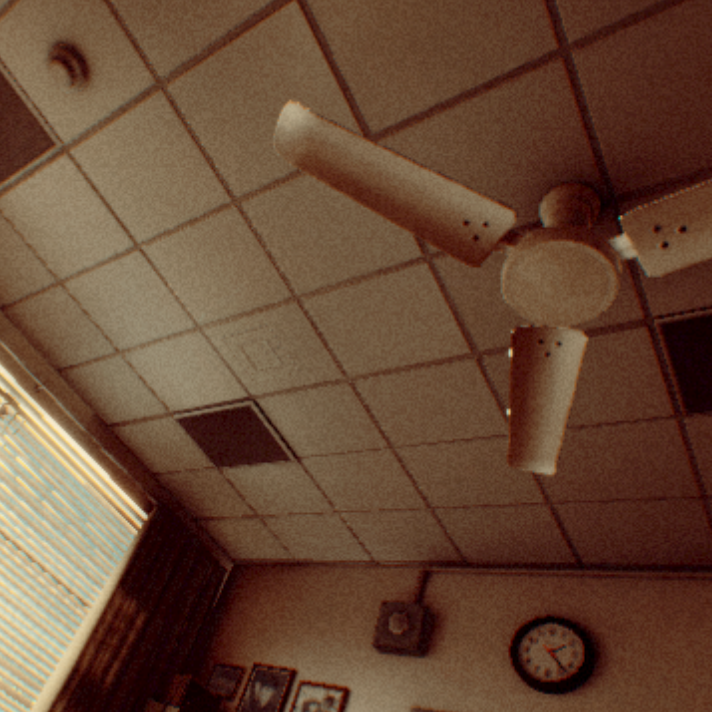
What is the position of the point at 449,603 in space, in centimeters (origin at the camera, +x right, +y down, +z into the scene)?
(55, 155, 401)

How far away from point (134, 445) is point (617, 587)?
315 cm

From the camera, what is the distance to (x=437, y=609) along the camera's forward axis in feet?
13.2

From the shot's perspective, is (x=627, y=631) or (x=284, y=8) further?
(x=627, y=631)

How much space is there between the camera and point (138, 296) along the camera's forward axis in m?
3.36

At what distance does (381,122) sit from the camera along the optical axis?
2418 millimetres

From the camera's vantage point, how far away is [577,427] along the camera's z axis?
315cm

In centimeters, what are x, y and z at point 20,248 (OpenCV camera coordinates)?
(-188, -60, 336)

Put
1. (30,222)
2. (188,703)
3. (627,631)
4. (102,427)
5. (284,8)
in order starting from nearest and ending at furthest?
(284,8), (30,222), (627,631), (188,703), (102,427)

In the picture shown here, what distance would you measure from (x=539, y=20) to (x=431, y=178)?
1.84 ft

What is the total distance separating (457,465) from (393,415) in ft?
1.52

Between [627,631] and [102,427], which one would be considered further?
[102,427]

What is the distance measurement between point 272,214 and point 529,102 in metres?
1.09

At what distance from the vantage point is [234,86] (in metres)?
2.46

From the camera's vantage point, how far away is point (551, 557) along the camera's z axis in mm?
3856

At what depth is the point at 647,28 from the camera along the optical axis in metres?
2.06

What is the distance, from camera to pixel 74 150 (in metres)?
2.84

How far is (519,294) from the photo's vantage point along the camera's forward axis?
2.17m

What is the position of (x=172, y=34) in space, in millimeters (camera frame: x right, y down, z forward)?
(-700, -1191, 2386)

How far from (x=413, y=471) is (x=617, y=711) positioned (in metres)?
1.48

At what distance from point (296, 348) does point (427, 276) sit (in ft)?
2.74

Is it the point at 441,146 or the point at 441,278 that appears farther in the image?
the point at 441,278

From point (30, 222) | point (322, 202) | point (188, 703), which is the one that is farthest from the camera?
point (188, 703)
